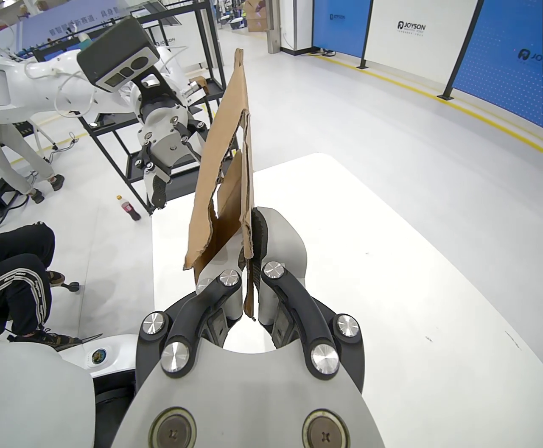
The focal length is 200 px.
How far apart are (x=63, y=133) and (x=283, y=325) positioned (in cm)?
440.2

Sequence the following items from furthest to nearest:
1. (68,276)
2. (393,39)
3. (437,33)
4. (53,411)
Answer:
1. (393,39)
2. (437,33)
3. (68,276)
4. (53,411)

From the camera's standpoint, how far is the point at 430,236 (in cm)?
117.0

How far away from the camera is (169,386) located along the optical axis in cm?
5.5

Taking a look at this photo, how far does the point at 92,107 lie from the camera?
0.323m

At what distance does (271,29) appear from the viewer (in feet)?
11.490

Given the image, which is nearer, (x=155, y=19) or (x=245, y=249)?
(x=245, y=249)

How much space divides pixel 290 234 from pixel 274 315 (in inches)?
1.45

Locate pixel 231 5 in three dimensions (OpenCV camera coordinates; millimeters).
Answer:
(-452, -4685, 4024)

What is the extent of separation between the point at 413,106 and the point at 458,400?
9.128ft

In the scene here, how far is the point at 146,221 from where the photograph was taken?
1.577 meters

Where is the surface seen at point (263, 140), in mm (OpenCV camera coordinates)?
(81, -830, 2037)

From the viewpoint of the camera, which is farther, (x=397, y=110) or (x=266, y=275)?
(x=397, y=110)

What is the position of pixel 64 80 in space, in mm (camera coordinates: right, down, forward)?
(-282, -217, 288)

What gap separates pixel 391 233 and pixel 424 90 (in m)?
3.040

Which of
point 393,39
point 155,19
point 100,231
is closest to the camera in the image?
point 155,19

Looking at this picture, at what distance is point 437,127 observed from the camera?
1783 millimetres

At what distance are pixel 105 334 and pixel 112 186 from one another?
1399 mm

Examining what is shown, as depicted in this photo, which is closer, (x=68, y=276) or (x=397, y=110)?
(x=68, y=276)

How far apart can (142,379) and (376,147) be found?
7.018 feet

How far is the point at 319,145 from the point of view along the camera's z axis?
1868mm

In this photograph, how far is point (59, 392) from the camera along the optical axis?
276mm

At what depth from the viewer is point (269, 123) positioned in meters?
2.239
